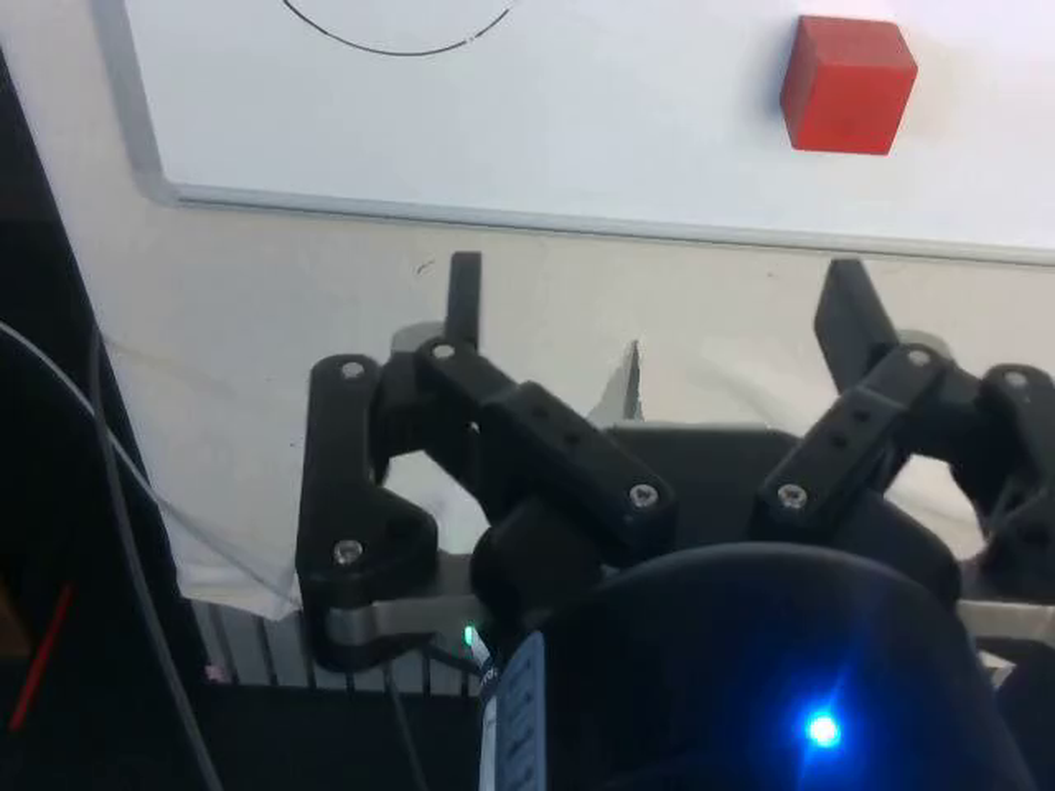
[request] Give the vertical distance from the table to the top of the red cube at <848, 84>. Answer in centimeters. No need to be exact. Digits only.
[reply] 6
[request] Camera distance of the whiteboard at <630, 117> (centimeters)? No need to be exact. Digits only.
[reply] 56
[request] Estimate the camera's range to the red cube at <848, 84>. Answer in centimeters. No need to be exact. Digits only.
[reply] 49
